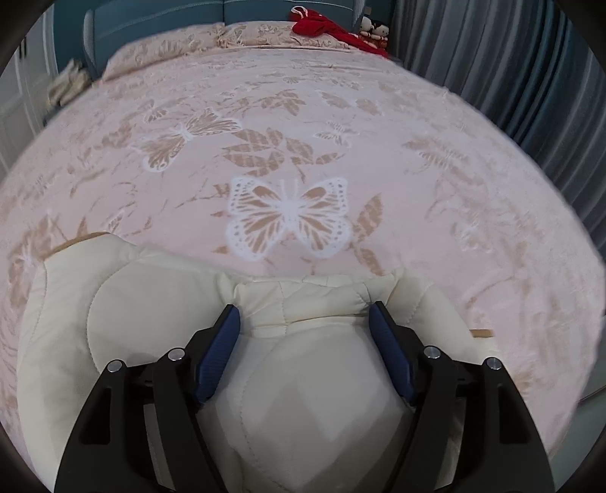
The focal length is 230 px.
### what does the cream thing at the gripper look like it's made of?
It looks like a smooth, padded material with stitched seams, maybe leather or faux leather.

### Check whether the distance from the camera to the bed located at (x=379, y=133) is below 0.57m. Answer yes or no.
yes

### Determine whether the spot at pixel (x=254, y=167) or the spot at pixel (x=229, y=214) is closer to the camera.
Pretty sure it's the spot at pixel (x=229, y=214).

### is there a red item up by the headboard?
Yes, near the pillows.

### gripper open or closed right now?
It's open, with a gap between the two fingers.

